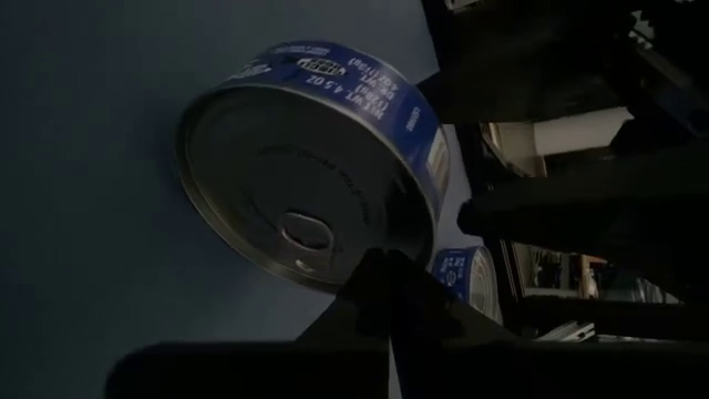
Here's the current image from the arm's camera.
Query: Quick one: depth of the spot at (491, 329)? Answer in centimeters. Reply in plain English.
Result: I'd say 6.0 centimetres.
Query: Would you say the spot at (195, 70) sits under 20 centimetres away from the camera? Reply YES or NO.
Result: YES
Query: How far into the scene is the spot at (382, 111), counting from the camera? Answer in centimeters. Reply in plain English.
Result: The depth is 9.1 centimetres.
Query: Depth to the spot at (460, 190), please. Answer in centimeters. Reply in plain English.
Result: The camera is 38.7 centimetres from the spot at (460, 190).
Query: What's the distance from my viewpoint to the spot at (465, 262)? Answer in centimeters. Reply in plain English.
Result: Its depth is about 29.1 centimetres.
Query: What's the camera depth reading for the spot at (665, 63)? Answer in centimeters. Reply in plain English.
Result: 11.9 centimetres from the camera.
Query: I'd like the distance from the camera to the spot at (455, 229). Answer in centimeters. Reply in plain English.
Result: Close to 36.2 centimetres.
